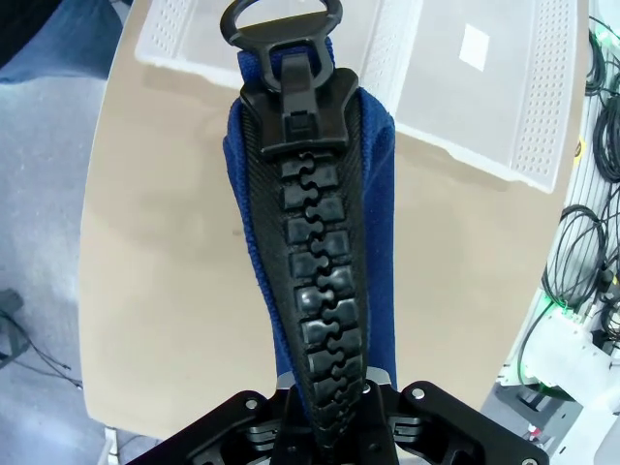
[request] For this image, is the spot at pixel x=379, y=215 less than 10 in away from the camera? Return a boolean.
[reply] True
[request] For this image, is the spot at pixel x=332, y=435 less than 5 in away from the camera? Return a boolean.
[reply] True
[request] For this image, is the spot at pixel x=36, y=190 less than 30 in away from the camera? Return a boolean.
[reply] False
